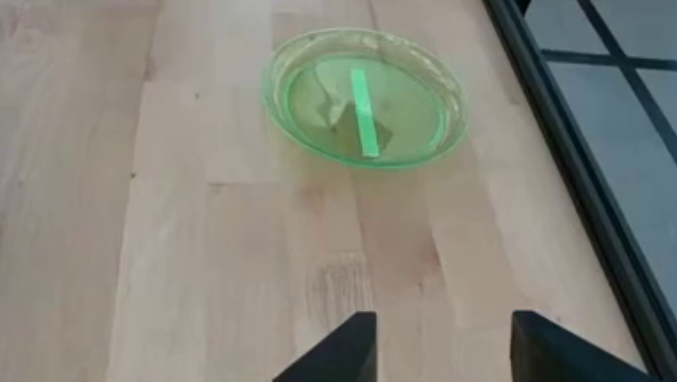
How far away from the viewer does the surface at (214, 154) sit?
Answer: ~0.389 metres
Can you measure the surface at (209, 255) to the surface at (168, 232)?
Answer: ~0.029 metres
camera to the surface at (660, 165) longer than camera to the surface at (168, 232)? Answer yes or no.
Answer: yes
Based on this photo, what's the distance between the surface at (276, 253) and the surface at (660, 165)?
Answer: ~1.828 metres
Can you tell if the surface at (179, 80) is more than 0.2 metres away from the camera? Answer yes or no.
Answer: yes
